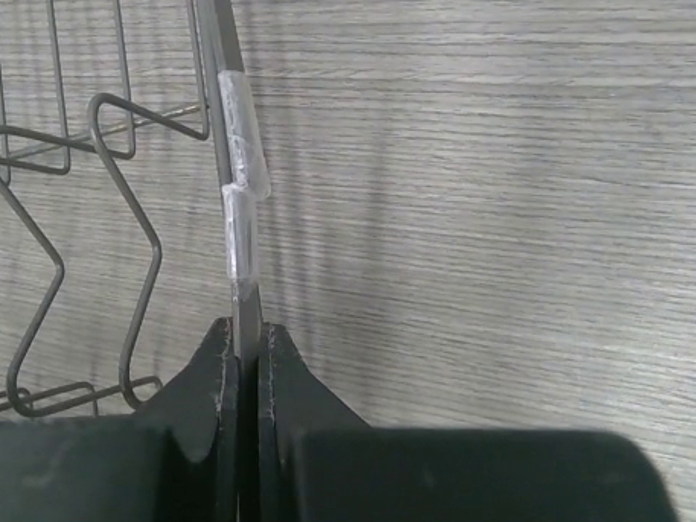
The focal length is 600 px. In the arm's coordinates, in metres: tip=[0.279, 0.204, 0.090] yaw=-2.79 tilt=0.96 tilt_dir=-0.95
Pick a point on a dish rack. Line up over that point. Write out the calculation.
Dish rack: pixel (72, 142)
Where the gripper would land: (330, 320)
Error right in the image ≈ -0.110 m
Error up in the image ≈ 0.072 m
Image right, in the arm's axes = (cos(yaw), sin(yaw)) = (cos(-2.79), sin(-2.79)) = (-0.939, -0.344)
Image up, in the arm's axes = (-sin(yaw), cos(yaw)) = (0.344, -0.939)
Move = error right · image right + error up · image up = -0.110 · (-0.939, -0.344) + 0.072 · (0.344, -0.939) = (0.128, -0.030) m
New position = tip + move = (0.279, 0.204) + (0.128, -0.030) = (0.407, 0.174) m
Distance to move = √(0.128² + (-0.030)²) = 0.131 m
Lined up to begin with (within 0.02 m)? 0.131 ≥ 0.02, so no
